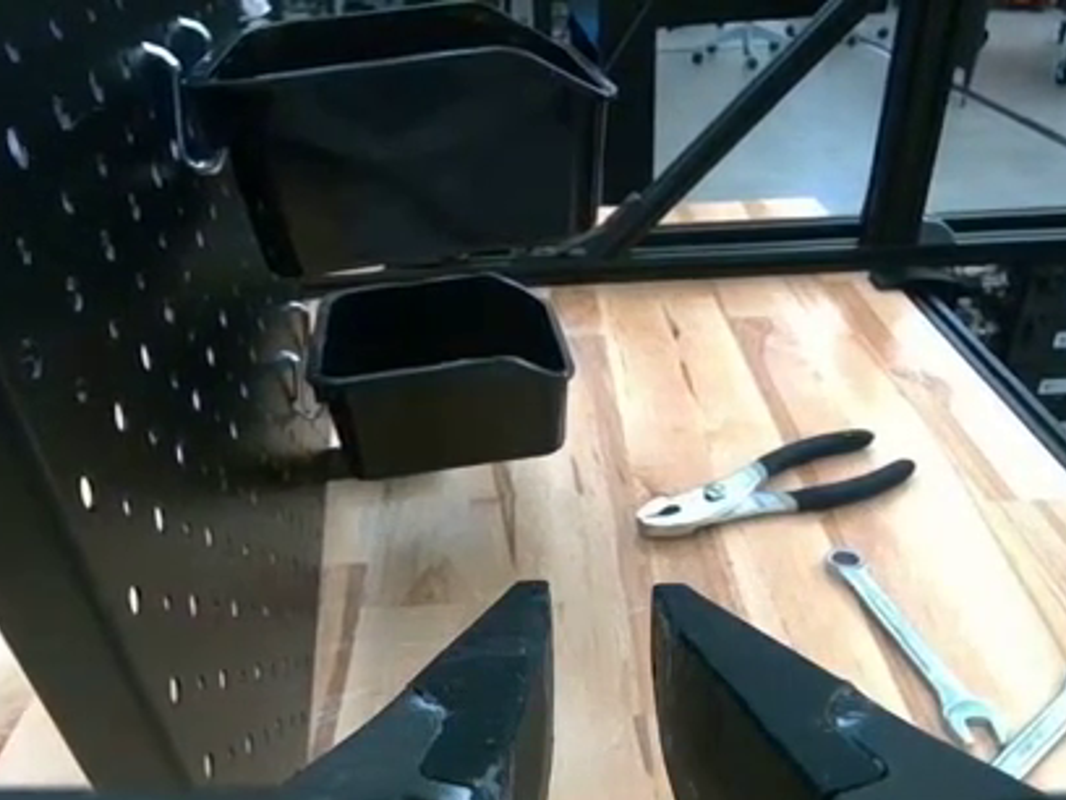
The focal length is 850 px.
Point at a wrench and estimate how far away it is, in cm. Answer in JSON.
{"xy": [962, 709], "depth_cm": 31.2}
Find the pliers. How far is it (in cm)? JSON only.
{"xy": [725, 500], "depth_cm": 41.0}
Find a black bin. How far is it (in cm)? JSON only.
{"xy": [401, 330], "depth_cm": 41.1}
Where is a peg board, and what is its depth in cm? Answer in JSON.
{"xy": [69, 335], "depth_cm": 14.0}
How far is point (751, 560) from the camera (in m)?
0.385
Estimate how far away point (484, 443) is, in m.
0.363
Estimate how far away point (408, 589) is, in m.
0.380
